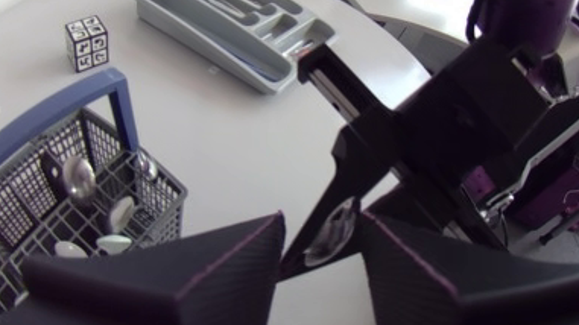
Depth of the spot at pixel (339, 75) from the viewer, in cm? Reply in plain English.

Depth: 17.9 cm.

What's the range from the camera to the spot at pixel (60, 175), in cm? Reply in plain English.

The spot at pixel (60, 175) sits about 27.1 cm away.

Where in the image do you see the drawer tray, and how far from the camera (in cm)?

(199, 38), 53.0 cm

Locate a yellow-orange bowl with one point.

I don't see a yellow-orange bowl.

